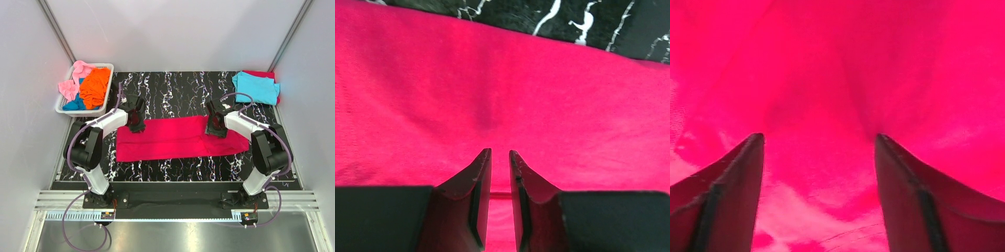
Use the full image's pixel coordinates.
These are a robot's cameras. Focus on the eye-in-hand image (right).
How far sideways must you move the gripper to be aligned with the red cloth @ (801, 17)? Left: 0.6 centimeters
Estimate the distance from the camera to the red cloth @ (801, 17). Approx. 13.1 centimeters
